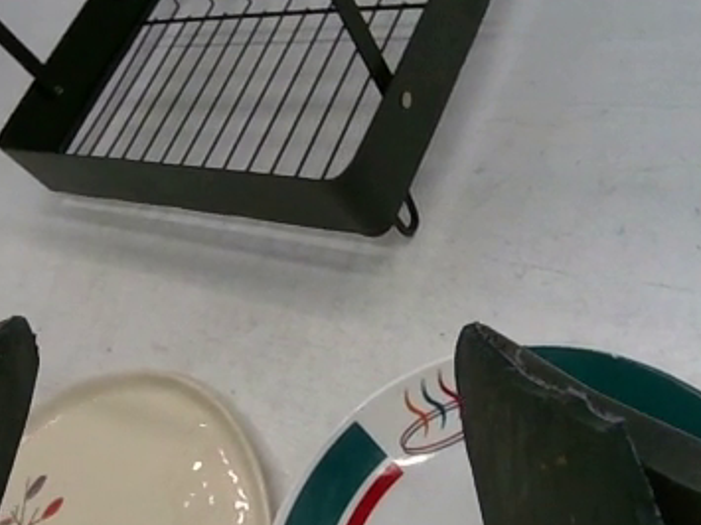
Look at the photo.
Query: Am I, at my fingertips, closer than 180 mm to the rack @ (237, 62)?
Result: no
